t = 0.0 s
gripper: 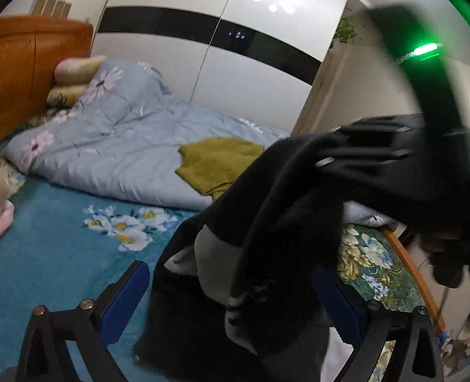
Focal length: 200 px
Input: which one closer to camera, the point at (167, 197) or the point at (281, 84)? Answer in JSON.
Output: {"answer": "point at (167, 197)"}
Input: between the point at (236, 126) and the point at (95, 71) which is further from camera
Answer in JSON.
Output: {"answer": "point at (236, 126)"}
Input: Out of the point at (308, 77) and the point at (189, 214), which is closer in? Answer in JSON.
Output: {"answer": "point at (189, 214)"}
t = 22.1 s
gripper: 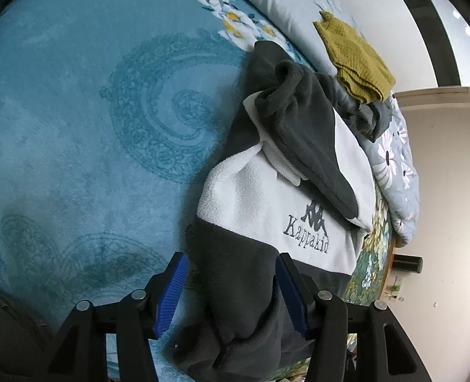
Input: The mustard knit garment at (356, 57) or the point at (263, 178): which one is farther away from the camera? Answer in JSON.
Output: {"answer": "mustard knit garment at (356, 57)"}
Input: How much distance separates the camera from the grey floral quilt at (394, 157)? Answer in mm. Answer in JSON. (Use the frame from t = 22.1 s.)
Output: {"answer_mm": 530}
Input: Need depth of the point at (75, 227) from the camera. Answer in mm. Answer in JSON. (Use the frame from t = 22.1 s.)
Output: {"answer_mm": 106}
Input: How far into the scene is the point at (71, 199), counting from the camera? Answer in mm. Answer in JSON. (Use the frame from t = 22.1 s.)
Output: {"answer_mm": 107}
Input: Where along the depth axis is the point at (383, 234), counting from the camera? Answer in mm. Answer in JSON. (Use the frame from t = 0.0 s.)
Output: {"answer_mm": 790}
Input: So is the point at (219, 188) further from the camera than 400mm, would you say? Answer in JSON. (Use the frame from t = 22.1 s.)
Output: {"answer": false}
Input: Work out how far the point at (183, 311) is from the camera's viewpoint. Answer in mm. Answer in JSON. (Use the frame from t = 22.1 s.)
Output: {"answer_mm": 148}
